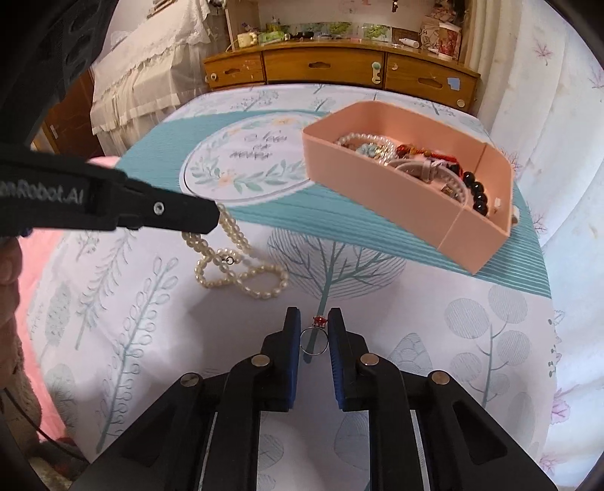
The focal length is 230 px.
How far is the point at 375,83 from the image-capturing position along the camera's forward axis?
0.661 m

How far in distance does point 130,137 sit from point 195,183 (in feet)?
5.454

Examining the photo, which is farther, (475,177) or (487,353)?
(475,177)

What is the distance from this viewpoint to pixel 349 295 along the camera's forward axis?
0.145m

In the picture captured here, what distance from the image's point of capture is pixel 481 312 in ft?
0.423

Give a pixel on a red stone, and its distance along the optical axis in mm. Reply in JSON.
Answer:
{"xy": [320, 321], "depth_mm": 137}

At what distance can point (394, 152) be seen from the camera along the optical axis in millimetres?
202

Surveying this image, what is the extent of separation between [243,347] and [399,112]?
0.272 m

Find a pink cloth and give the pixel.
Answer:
(34,272)

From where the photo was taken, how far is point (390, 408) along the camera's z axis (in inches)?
2.17

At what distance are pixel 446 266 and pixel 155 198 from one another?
0.597 feet

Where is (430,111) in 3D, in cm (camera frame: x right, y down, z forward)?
(20.7, -25.9, 30.7)

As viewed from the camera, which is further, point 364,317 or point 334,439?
point 364,317

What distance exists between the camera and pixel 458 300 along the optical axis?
0.136 m

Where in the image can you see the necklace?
[234,272]

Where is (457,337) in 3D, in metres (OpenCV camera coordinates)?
(0.094, 0.050, 0.123)

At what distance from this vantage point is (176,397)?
5.1cm

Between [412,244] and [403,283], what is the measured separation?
0.035 m

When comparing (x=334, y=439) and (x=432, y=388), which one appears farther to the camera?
(x=334, y=439)

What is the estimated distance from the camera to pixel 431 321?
0.429 feet

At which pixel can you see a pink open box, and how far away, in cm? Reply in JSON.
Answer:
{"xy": [381, 196], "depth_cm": 16.3}
